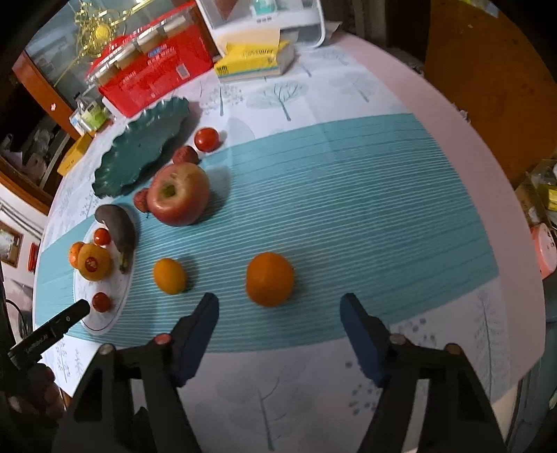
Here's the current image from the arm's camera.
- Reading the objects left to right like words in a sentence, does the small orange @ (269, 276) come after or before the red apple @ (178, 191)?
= after
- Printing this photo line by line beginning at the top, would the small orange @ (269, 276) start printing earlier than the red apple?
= no
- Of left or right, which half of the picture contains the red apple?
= left
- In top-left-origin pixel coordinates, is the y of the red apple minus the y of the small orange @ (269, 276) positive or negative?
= negative
